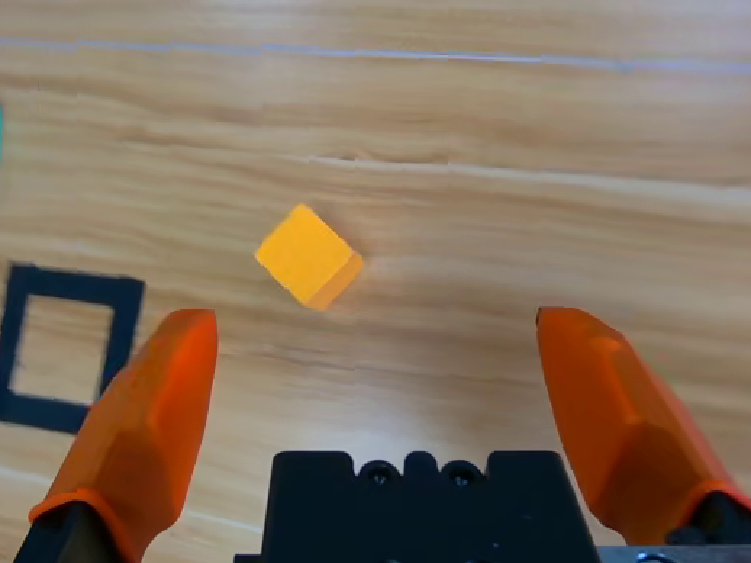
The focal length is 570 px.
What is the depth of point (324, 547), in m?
0.069
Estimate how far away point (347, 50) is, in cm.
34.6
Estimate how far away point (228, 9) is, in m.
0.366
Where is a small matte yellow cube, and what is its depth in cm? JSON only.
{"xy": [305, 254], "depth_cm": 29.4}
